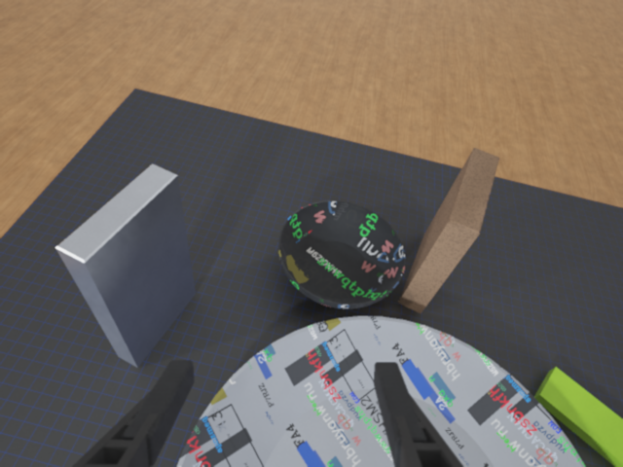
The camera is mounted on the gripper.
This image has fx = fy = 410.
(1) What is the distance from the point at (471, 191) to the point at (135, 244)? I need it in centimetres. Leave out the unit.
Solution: 23.2
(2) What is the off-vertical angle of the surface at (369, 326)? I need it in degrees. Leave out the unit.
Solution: 57
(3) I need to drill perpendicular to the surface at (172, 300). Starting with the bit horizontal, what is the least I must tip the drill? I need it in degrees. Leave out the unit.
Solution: 0
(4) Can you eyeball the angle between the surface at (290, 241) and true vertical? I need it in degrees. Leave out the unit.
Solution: 37
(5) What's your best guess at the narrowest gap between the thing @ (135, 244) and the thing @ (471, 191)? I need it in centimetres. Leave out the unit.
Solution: 17.8
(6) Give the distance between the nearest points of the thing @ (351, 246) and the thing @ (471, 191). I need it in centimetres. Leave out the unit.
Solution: 0.8
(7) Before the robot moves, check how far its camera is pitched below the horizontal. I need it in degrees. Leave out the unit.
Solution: 51
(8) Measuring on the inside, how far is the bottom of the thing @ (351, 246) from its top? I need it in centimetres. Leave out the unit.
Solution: 3.3
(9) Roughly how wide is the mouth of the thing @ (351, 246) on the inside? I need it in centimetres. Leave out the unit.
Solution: 10.9
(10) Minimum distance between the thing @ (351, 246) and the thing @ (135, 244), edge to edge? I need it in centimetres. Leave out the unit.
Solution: 7.1
